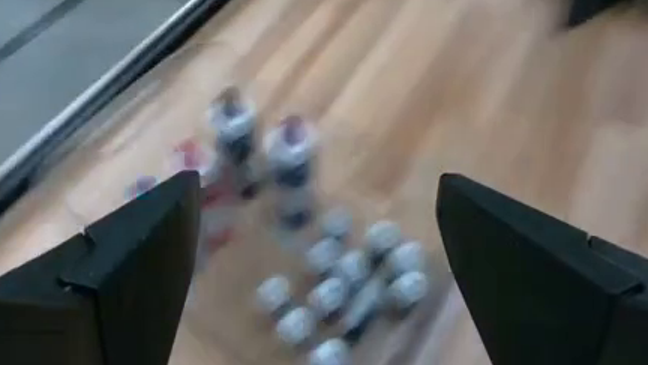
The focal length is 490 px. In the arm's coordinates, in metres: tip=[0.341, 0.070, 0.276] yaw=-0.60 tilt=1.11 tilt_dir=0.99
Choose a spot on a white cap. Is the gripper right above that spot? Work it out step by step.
White cap: at (329, 356)
Spot straight below the gripper: below the image
Error right in the image ≈ 0.007 m
Error up in the image ≈ 0.043 m
Image right, in the arm's axes = (cos(yaw), sin(yaw)) = (cos(-0.60), sin(-0.60)) = (0.825, -0.565)
Image up, in the arm's axes = (-sin(yaw), cos(yaw)) = (0.565, 0.825)
Move = error right × image right + error up × image up = 0.007 × (0.825, -0.565) + 0.043 × (0.565, 0.825) = (0.030, 0.032) m
Target = tip + move = (0.341, 0.070) + (0.030, 0.032) = (0.371, 0.102) m
Distance to move = √(0.030² + 0.032²) = 0.044 m
Lined up (within 0.02 m)? 0.044 ≥ 0.02, so no
